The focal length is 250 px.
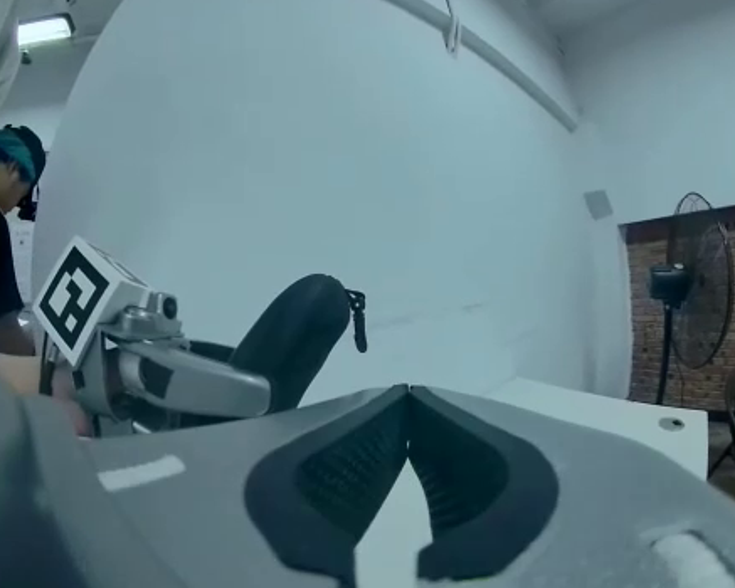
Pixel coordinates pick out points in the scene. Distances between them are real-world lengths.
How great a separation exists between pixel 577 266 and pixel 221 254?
154.6 centimetres

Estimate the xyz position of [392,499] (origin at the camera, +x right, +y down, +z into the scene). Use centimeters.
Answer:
(3.2, 36.1, 38.4)

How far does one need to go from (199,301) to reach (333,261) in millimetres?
260

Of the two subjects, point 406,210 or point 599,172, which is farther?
point 599,172

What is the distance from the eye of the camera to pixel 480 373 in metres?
0.710

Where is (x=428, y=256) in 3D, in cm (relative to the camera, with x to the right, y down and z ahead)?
(15.3, -9.6, 62.6)

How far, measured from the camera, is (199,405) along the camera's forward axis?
13.3cm

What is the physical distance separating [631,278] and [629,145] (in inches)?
36.73

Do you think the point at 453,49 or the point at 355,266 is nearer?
the point at 355,266

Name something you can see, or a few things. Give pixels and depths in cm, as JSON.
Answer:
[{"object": "case", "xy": [291, 335], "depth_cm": 17.5}]

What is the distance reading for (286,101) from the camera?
1.507ft

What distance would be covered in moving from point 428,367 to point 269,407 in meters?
0.524

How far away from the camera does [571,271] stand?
1.046 m

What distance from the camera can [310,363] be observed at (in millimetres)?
185

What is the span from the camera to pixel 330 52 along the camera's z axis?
1.610 ft

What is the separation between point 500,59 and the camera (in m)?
0.770

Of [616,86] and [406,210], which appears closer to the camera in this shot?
[406,210]

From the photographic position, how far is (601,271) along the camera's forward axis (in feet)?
4.130
